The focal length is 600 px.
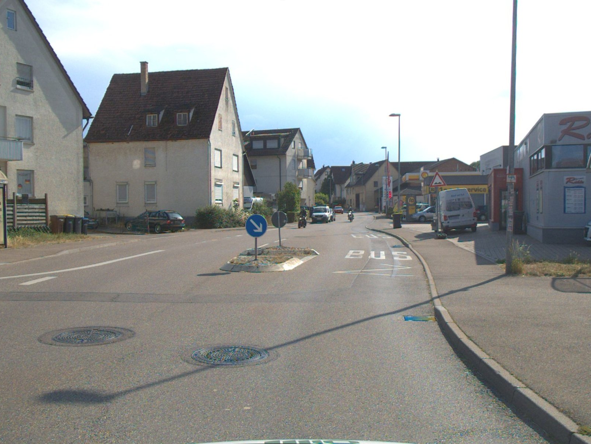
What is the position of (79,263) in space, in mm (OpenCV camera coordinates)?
(-6135, 1119, 16794)

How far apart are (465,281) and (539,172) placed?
1311 cm

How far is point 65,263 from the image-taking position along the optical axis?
1667 centimetres

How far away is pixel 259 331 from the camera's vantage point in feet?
26.0

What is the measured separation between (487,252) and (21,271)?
15.1 meters

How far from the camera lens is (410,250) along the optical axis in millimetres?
24452

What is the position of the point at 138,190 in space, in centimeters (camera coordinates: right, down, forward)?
(-1248, -241, 4712)

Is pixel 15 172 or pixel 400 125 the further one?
pixel 400 125

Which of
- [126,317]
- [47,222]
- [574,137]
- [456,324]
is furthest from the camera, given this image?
[47,222]

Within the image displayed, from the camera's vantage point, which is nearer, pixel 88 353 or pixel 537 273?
pixel 88 353

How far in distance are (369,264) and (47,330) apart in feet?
37.1

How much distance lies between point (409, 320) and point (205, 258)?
37.6 feet

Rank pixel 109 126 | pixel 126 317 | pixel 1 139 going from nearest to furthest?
pixel 126 317 < pixel 1 139 < pixel 109 126

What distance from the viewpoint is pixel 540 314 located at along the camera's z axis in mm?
8658

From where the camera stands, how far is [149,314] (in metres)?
9.18

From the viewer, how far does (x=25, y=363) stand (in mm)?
6223

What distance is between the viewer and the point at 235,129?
5333cm

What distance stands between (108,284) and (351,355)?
7.45 meters

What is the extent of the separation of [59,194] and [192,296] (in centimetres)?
2462

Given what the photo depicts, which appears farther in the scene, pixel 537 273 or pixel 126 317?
pixel 537 273

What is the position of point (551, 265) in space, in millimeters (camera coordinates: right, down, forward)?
(6616, 1066, 15596)

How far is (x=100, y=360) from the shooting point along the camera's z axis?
20.9 ft

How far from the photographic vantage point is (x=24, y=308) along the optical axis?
374 inches
